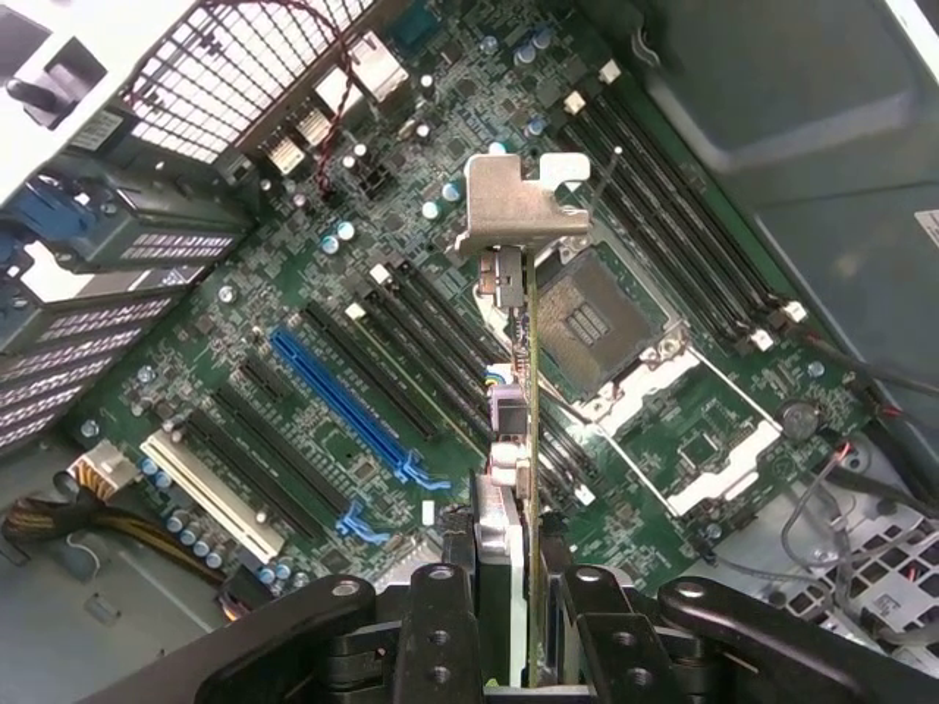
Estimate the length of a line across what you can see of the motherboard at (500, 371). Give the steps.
Actual size ~ 29.5 cm
Endpoints: (271, 174), (707, 549)
Size in pixels = sqrt((707 - 271)**2 + (549 - 174)**2) = 575 px
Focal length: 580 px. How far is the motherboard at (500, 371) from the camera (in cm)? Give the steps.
Distance = focal length * actual size / size in pixels = 580 * 29.5 / 575 = 29.8 cm
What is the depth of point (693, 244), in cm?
28.2
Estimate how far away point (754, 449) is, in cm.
25.3
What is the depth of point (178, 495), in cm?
29.6
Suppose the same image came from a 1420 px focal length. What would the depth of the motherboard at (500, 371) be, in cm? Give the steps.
Distance = focal length * actual size / size in pixels = 1420 * 29.5 / 575 = 72.9 cm
